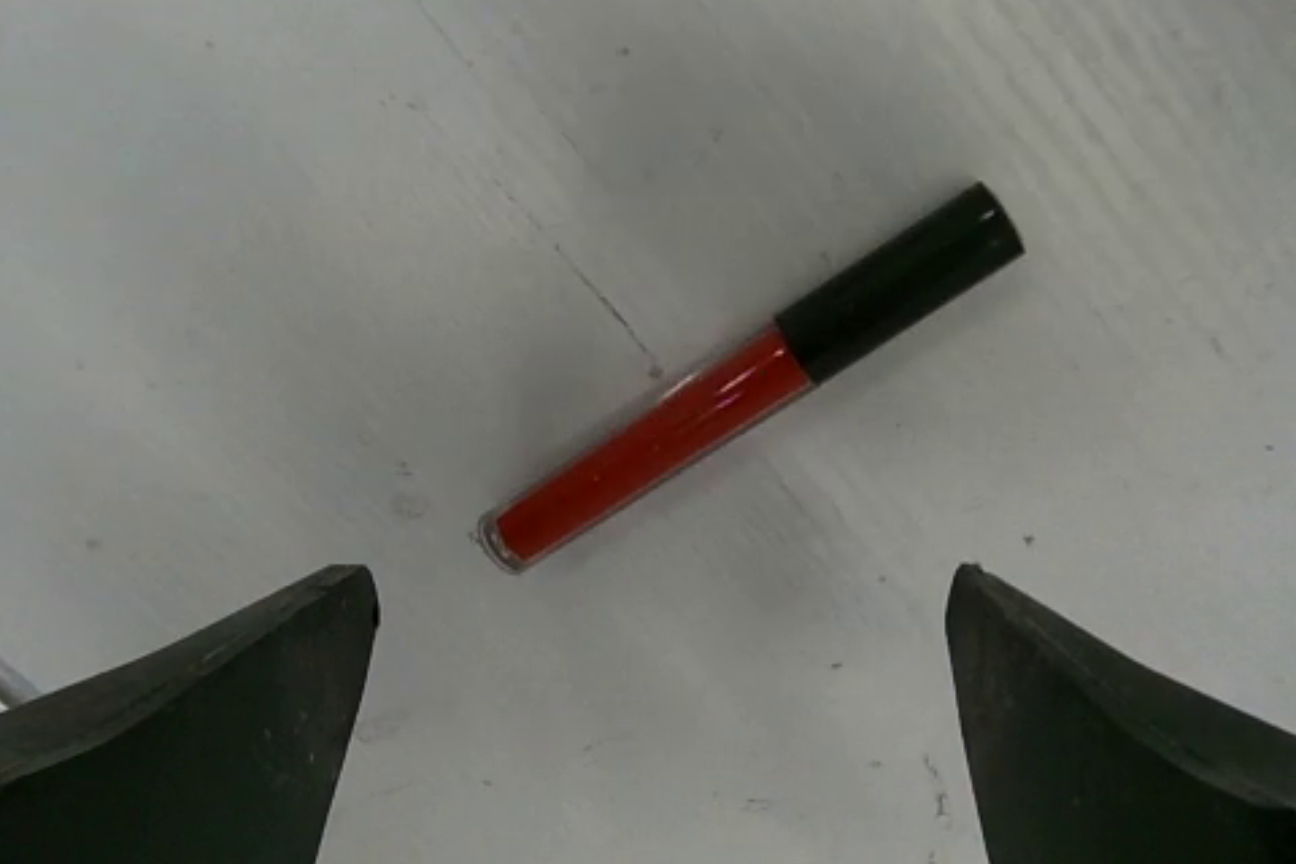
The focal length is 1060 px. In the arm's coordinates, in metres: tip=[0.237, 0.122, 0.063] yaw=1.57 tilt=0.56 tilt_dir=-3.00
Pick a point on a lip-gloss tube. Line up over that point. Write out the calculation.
Lip-gloss tube: pixel (741, 382)
Where the gripper would land: (692, 481)
Gap right in the image ≈ 0.009 m
Gap up in the image ≈ 0.021 m
Image right, in the arm's axes = (cos(yaw), sin(yaw)) = (cos(1.57), sin(1.57)) = (0.001, 1.000)
Image up, in the arm's axes = (-sin(yaw), cos(yaw)) = (-1.000, 0.001)
Move = gap right × image right + gap up × image up = 0.009 × (0.001, 1.000) + 0.021 × (-1.000, 0.001) = (-0.021, 0.009) m
Target = tip + move = (0.237, 0.122) + (-0.021, 0.009) = (0.216, 0.131) m
Length of the move = √((-0.021)² + 0.009²) = 0.023 m
Lined up before moving (within 0.02 m)? 0.023 ≥ 0.02, so no
